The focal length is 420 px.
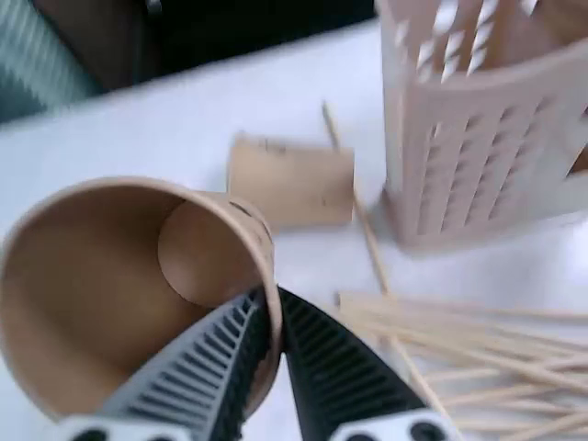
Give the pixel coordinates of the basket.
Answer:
(478, 138)

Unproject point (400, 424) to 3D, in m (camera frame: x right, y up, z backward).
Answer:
(0.021, -0.038, -0.077)

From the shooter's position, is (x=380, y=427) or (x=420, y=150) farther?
(x=420, y=150)

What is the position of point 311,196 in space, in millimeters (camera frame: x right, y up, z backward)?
(19, 13, -285)

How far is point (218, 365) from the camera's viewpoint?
0.099 meters

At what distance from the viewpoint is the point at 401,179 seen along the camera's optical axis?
0.234 meters

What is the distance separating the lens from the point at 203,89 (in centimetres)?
39.3

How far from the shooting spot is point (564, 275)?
26.1 centimetres

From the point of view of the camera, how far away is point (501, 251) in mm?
274

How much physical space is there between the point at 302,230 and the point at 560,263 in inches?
6.59

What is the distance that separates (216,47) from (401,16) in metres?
0.518

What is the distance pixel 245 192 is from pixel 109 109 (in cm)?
21.1

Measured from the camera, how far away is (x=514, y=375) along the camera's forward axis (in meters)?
0.240

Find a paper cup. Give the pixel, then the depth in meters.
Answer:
(111,277), 0.167 meters

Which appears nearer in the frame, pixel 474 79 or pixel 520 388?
pixel 474 79

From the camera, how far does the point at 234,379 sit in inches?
3.81

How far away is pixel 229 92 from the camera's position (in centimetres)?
38.5

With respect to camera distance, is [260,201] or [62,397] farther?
[260,201]

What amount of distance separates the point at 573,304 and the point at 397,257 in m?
0.106
